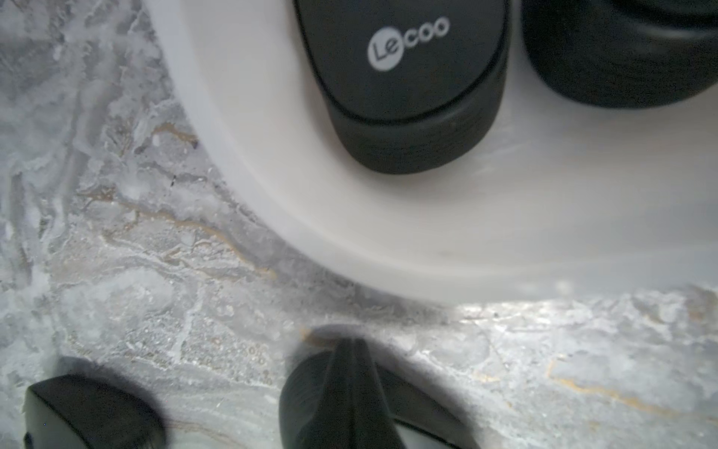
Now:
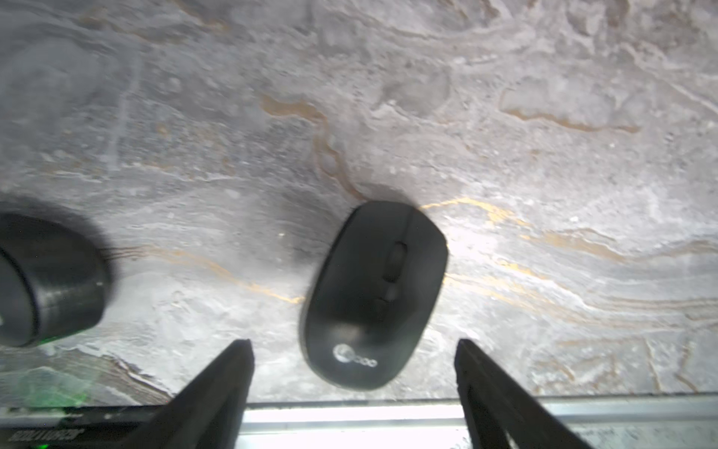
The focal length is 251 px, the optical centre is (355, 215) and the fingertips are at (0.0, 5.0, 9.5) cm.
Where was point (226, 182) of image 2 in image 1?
[266, 390]
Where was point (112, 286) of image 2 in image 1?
[167, 446]
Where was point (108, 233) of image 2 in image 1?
[167, 408]
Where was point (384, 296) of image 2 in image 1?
out of view
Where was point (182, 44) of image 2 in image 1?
[237, 282]
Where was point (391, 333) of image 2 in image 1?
out of view
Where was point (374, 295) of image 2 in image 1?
out of view
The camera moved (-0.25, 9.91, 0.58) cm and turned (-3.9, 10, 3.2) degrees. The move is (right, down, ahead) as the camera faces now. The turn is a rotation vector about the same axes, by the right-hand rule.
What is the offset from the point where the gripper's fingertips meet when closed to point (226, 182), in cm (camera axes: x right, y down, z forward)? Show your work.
Match in image 1: (266, 390)
Lens distortion: small
With the camera's turn undone = (266, 390) rotated by (3.9, -10, -3.2) degrees = (229, 384)
Parallax in y = 384 - 182 = 202 px
Pixels from centre = 384 - 215 = 169 px
Depth = (focal length · move down - pixels from centre · move ahead) / parallax = (251 · 9.91 - 169 · 0.58) / 202 = (2487.41 - 98.02) / 202 = 2389.39 / 202 = 11.8 cm
Right of the camera ≈ -6.0 cm
Down from the camera ≈ -1.4 cm
Offset = (right, down, depth) - fingertips = (-6.0, -1.4, 11.8) - (0.0, 5.0, 9.5) = (-6.0, -6.4, 2.3) cm
Between the fingers? no
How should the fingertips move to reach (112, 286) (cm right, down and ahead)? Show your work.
Match in image 1: (167, 446)
Lens distortion: small
With the camera's turn undone = (167, 446) rotated by (3.9, -10, -3.2) degrees = (119, 460)
Parallax in y = 460 - 286 = 174 px
Pixels from centre = 460 - 215 = 245 px
Depth = (focal length · move down - pixels from centre · move ahead) / parallax = (251 · 9.91 - 245 · 0.58) / 174 = (2487.41 - 142.1) / 174 = 2345.31 / 174 = 13.5 cm
Right of the camera ≈ -13.0 cm
Down from the camera ≈ 3.6 cm
Offset = (right, down, depth) - fingertips = (-13.0, 3.6, 13.5) - (0.0, 5.0, 9.5) = (-13.0, -1.4, 4.0) cm
Between the fingers? no
